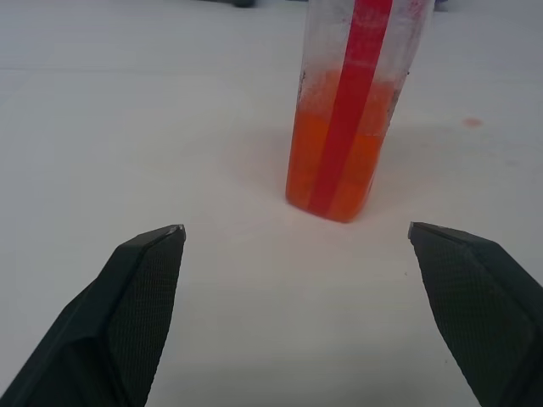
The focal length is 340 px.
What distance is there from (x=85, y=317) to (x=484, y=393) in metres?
0.08

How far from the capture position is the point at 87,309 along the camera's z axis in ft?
0.20

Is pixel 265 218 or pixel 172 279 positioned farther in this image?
pixel 265 218

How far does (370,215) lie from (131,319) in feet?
0.46

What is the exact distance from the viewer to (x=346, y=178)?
0.539ft

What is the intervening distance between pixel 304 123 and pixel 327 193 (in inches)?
1.49

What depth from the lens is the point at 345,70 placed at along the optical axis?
0.14 meters

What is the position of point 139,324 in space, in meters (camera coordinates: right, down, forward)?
(-0.028, 0.025, 0.069)

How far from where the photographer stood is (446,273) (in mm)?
84

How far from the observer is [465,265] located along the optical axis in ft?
0.25

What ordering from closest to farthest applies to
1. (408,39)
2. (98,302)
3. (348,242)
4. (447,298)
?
1. (98,302)
2. (447,298)
3. (408,39)
4. (348,242)

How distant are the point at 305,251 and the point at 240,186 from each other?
5.6 cm

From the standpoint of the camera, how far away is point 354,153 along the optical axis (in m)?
0.16

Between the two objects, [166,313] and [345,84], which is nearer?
[166,313]

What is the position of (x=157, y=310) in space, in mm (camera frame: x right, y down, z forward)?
(-28, 25, 79)

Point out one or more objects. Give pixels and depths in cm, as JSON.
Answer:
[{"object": "bottle", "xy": [349, 127], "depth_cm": 14.9}]

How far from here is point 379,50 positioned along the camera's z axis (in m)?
0.13

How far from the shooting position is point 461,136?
24.7cm
